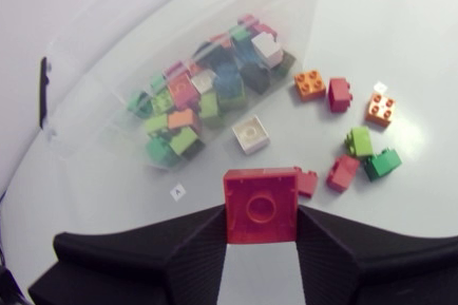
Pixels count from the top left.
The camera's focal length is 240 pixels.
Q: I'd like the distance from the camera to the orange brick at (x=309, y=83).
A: 28.0 centimeters.
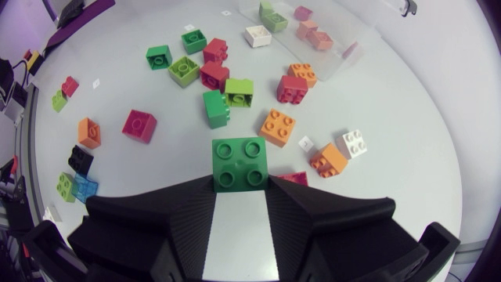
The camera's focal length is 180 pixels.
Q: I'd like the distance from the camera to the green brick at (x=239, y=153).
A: 9.7 centimeters.
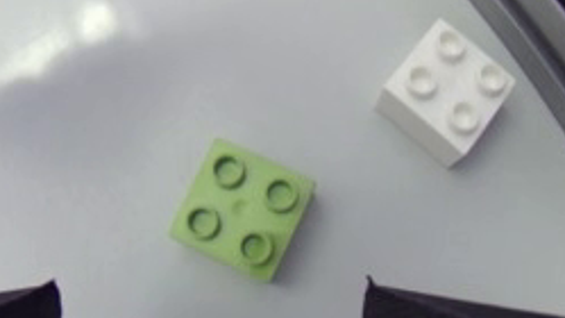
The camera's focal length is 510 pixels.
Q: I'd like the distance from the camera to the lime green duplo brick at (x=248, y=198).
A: 14.2 centimeters.
